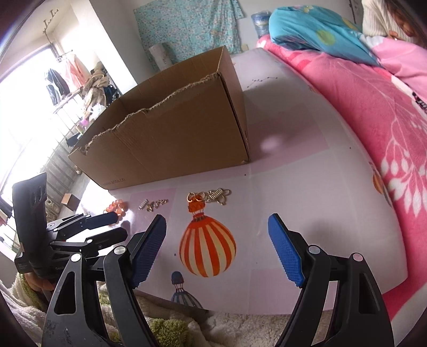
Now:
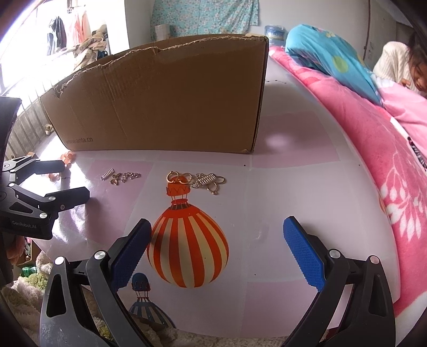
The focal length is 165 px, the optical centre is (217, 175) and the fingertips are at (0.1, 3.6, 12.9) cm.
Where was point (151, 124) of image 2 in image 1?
[164, 161]
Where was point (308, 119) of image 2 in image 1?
[300, 113]
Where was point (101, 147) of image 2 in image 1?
[134, 183]
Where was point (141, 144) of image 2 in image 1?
[163, 176]
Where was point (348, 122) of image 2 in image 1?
[342, 101]
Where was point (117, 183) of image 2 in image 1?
[151, 210]
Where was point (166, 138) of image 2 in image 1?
[179, 168]
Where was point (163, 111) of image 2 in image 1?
[169, 150]
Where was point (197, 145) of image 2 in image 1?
[203, 168]
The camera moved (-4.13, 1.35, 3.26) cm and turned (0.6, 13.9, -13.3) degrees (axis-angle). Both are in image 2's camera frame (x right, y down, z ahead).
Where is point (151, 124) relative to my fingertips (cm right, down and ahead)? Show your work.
In image 1: (164, 161)
Lens distortion: too large to triangulate
Estimated depth ≈ 15.2 cm
Right of the camera ≈ -6.7 cm
Down from the camera ≈ -5.2 cm
From the fingertips = (right, down, depth) − fingertips = (-6.7, -5.2, 15.2) − (0.1, 3.6, 12.9) = (-6.8, -8.8, 2.3) cm
Between the fingers? no
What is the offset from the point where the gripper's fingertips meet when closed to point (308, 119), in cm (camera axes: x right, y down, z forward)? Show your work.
In image 1: (300, 113)
Lens distortion: significant, but it mostly cancels in the depth
Without the rotation = (300, 113) rotated by (-0.6, -13.9, 13.3) degrees = (265, 135)
Disparity in x = 265 − 308 = -43 px
Pixels from centre = 265 − 217 = 48 px
Depth = (focal length × move right − pixels from centre × move ahead) / disparity = (165 × (-4.13) − 48 × 3.26) / (-43) = (-681.45 − 156.48) / (-43) = -837.93 / (-43) = 19.5 cm
Right of the camera ≈ 12.6 cm
Down from the camera ≈ -7.8 cm
From the fingertips = (right, down, depth) − fingertips = (12.6, -7.8, 19.5) − (0.1, 3.6, 12.9) = (12.5, -11.4, 6.6) cm
Between the fingers? no
